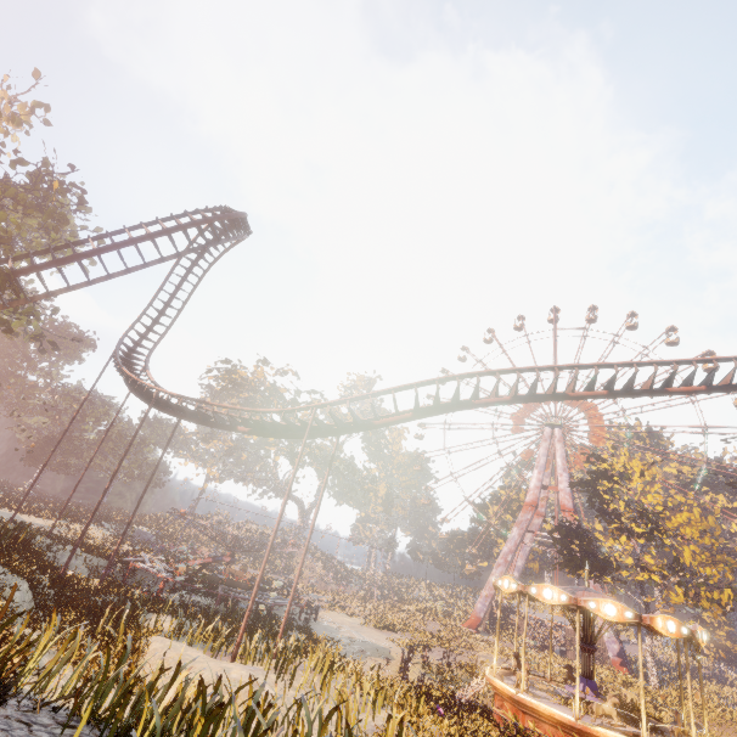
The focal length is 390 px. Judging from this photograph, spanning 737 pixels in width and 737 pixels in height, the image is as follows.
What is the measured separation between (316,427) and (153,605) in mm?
11020

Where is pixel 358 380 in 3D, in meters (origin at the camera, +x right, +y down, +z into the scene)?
(-1.92, 2.23, 75.09)

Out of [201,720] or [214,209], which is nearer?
[201,720]

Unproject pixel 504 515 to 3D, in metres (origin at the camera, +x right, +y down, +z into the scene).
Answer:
(21.71, 23.40, 62.32)

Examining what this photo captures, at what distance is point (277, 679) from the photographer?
11.1 m

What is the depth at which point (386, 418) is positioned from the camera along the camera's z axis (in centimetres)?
1668

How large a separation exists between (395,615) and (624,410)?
39.4m

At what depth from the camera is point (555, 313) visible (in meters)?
64.5

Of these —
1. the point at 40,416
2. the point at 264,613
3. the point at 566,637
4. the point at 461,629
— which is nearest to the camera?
the point at 264,613

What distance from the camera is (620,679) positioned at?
2972 cm

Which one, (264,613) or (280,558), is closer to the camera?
(264,613)

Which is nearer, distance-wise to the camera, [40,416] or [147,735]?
[147,735]

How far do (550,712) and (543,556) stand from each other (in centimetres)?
5315

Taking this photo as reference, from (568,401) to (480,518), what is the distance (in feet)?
87.2

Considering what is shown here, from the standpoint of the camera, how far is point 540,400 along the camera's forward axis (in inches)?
686

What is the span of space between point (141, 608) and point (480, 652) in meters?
30.4

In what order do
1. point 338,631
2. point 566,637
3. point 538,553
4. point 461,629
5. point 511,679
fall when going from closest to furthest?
1. point 511,679
2. point 338,631
3. point 461,629
4. point 566,637
5. point 538,553

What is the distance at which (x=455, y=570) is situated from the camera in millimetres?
69197

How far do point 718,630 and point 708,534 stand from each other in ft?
109

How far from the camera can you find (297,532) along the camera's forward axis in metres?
61.8

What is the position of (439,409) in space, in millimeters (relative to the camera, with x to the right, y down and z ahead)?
(3084, 1757, 16795)

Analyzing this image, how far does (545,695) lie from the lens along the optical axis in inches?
636

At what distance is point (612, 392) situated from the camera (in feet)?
57.8
